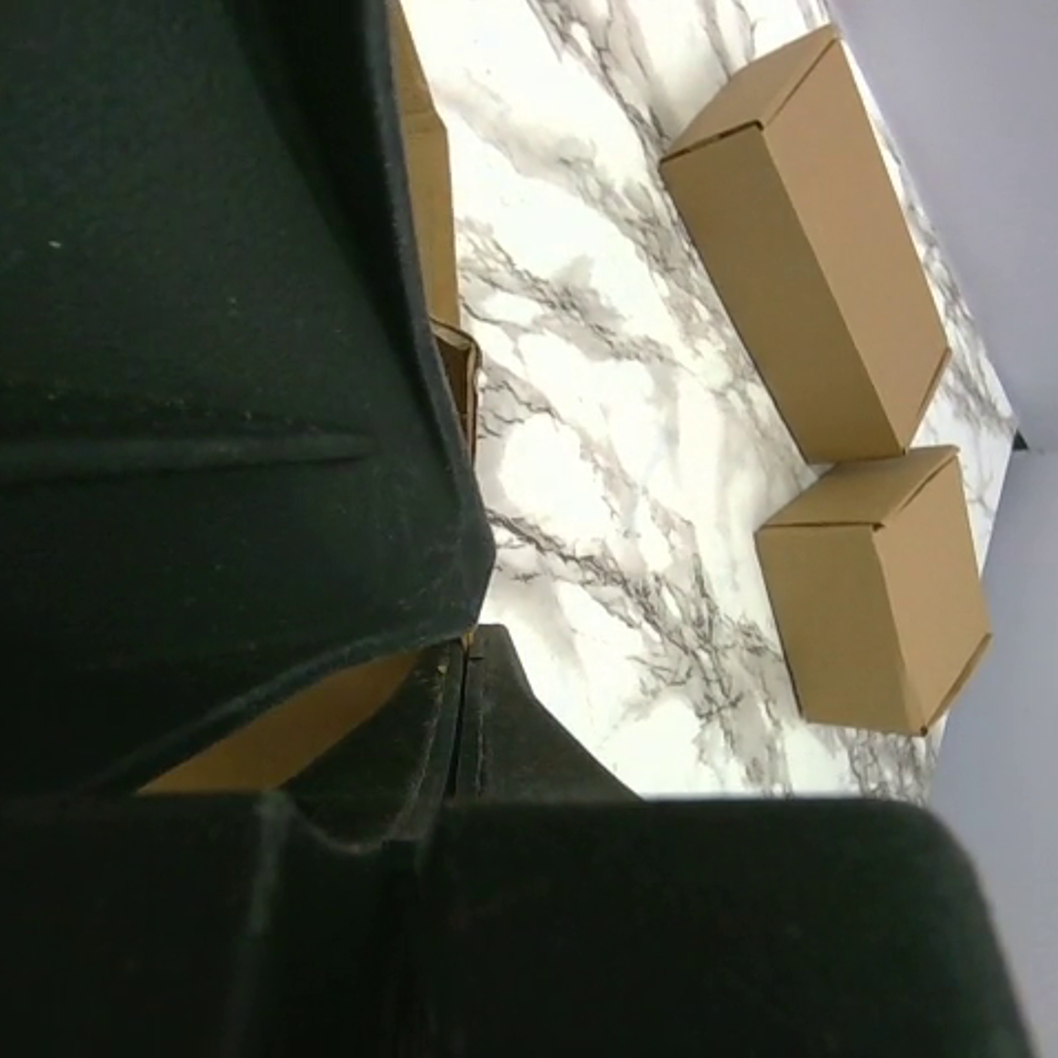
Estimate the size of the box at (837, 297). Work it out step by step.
Physical span: about 19.5 cm
Edge pixels: (735, 76), (907, 447)
Span in the image = sqrt((907 - 735)^2 + (447 - 76)^2) = 409 px
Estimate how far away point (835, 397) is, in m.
0.421
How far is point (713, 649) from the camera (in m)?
0.403
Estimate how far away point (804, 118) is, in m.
0.369
